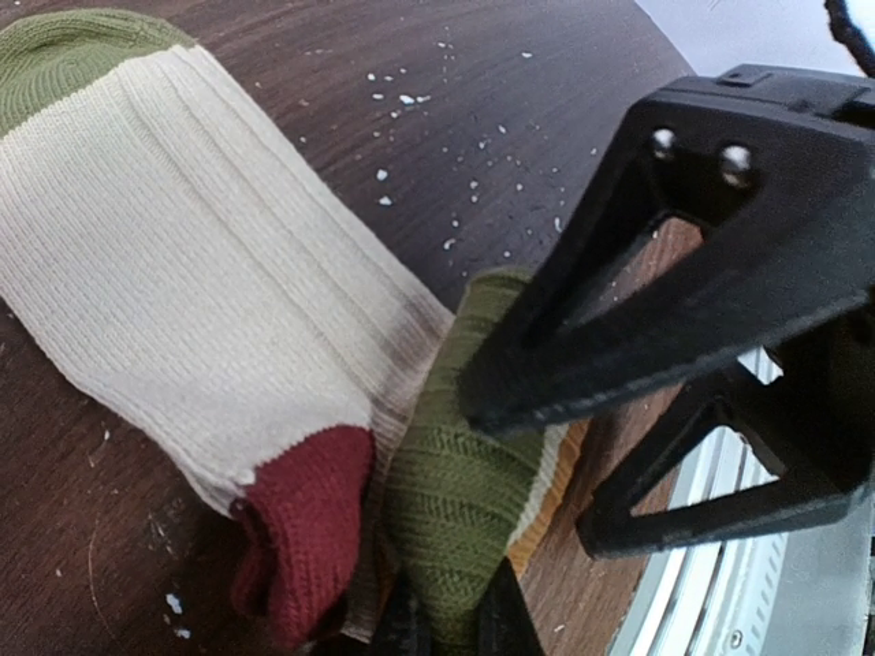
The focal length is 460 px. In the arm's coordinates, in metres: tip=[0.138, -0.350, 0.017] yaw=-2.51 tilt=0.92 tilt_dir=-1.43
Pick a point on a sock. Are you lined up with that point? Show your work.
Sock: at (186, 272)
Spot straight below the gripper: (454, 575)
Offset right in the picture: about -0.064 m
Offset up in the picture: about 0.062 m
Picture right, in the arm's axes = (cos(yaw), sin(yaw)) = (cos(-2.51), sin(-2.51)) = (-0.807, -0.590)
Picture up, in the arm's axes = (-sin(yaw), cos(yaw)) = (0.590, -0.807)
Move = offset right * picture right + offset up * picture up = -0.064 * (-0.807, -0.590) + 0.062 * (0.590, -0.807) = (0.088, -0.012) m
New position = tip + move = (0.138, -0.350) + (0.088, -0.012) = (0.226, -0.362) m
Distance to move = sqrt(0.088^2 + (-0.012)^2) = 0.089 m
Lined up (within 0.02 m)? 0.089 >= 0.02, so no
